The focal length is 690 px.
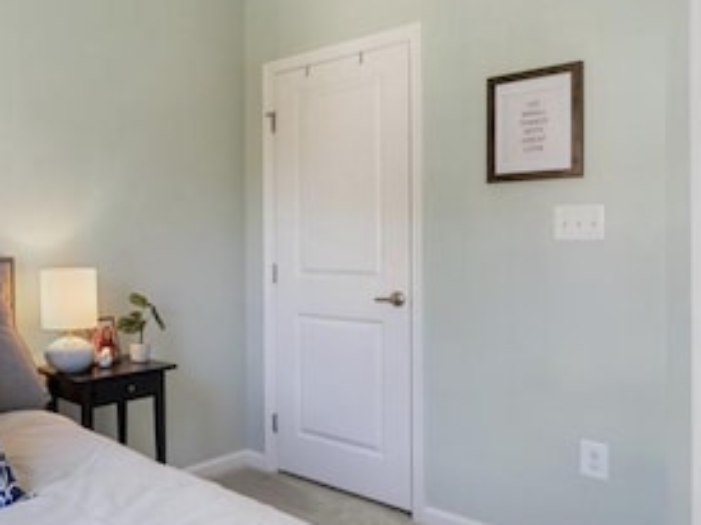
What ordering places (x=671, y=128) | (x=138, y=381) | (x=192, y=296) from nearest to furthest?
1. (x=671, y=128)
2. (x=138, y=381)
3. (x=192, y=296)

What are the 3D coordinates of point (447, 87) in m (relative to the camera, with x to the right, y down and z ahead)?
(0.36, -0.72, 2.97)

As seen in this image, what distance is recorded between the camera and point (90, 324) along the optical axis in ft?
8.40

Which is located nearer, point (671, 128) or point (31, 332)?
point (671, 128)

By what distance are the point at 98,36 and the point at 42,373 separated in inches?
58.2

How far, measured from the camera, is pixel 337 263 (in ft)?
10.9

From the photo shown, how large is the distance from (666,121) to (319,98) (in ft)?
4.95

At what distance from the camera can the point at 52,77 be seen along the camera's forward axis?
2663 millimetres

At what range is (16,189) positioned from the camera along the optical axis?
2.55 metres

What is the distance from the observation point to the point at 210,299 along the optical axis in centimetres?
344

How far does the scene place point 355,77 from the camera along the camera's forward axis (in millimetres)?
3230

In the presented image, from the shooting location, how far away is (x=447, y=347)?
9.92 feet

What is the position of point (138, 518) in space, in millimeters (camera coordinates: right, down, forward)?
(-422, 506, 1325)

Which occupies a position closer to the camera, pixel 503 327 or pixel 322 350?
pixel 503 327

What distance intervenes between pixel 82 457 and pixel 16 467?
16cm

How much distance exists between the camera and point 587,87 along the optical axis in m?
2.65

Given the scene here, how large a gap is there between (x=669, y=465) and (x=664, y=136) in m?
1.02

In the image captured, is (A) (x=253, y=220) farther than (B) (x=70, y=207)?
Yes

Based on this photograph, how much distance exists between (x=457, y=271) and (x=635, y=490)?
37.7 inches

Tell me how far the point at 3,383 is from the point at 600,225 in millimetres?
2092

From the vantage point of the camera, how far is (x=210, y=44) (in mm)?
3417

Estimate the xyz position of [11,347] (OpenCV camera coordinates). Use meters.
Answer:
(-1.13, 0.29, 2.13)

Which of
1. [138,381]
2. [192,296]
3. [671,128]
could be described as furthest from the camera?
[192,296]
